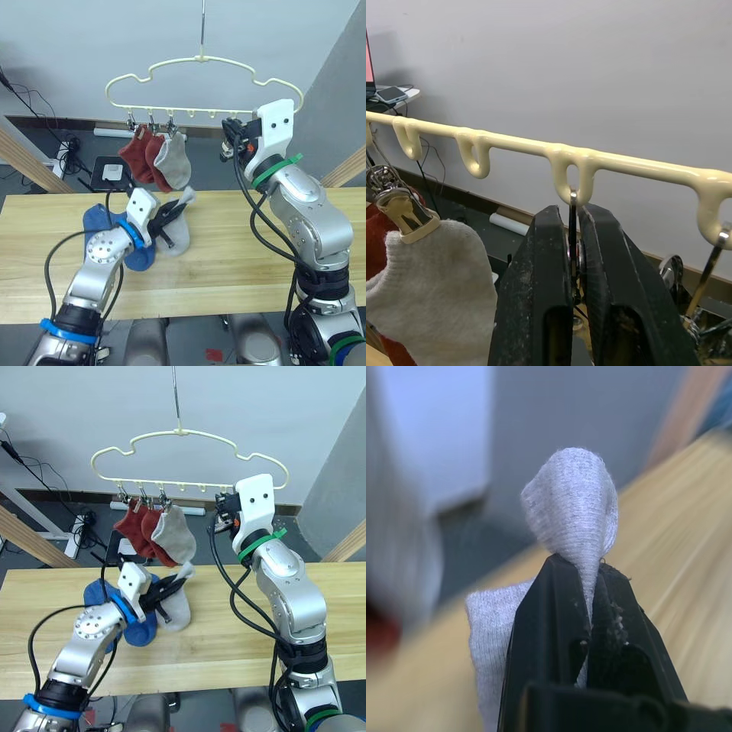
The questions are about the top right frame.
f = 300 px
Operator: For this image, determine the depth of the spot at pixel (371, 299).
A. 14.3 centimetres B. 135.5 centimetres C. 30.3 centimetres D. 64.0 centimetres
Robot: A.
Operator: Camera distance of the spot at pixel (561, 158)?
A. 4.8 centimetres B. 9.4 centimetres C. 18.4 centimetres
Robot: B.
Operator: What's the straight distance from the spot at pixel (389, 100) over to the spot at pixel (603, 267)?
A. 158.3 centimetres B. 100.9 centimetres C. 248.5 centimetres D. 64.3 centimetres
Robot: B.
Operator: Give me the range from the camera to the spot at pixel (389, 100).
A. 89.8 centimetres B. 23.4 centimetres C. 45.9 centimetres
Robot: A.
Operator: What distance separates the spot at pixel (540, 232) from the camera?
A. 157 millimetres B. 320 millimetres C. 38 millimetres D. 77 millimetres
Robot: D.
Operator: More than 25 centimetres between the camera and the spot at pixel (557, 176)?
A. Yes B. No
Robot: B.
